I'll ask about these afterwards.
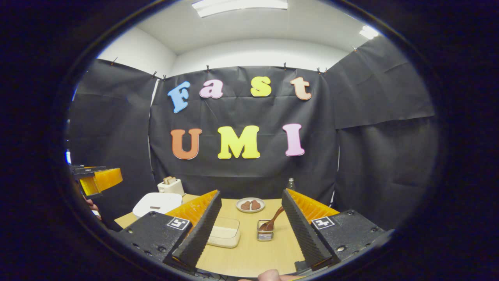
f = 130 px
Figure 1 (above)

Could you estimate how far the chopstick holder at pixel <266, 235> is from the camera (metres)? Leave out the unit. 0.381
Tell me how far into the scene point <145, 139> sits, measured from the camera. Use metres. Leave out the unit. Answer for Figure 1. 0.851
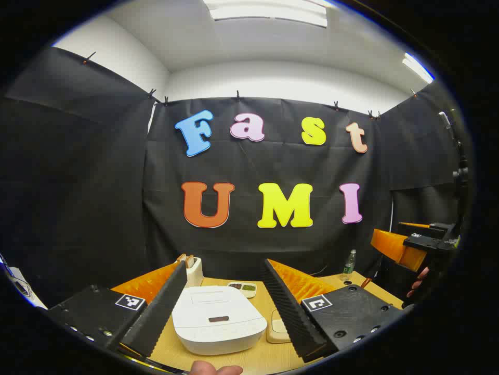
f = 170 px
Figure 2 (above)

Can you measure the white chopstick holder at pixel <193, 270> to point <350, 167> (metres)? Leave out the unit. 1.087
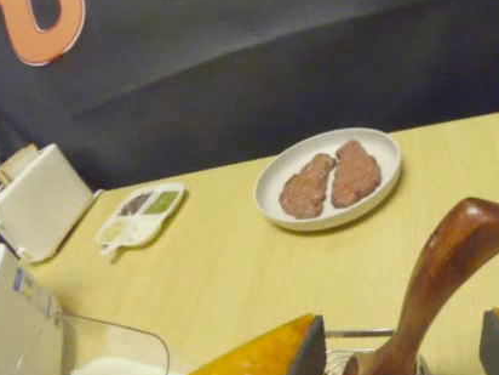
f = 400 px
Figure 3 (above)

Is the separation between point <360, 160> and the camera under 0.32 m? No
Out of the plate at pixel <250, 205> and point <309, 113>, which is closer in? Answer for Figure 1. plate at pixel <250, 205>
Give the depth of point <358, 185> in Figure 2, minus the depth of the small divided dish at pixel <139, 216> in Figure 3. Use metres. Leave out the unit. 0.235
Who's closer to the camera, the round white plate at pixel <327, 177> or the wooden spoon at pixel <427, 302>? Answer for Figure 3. wooden spoon
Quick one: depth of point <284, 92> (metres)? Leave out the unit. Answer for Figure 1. 1.097
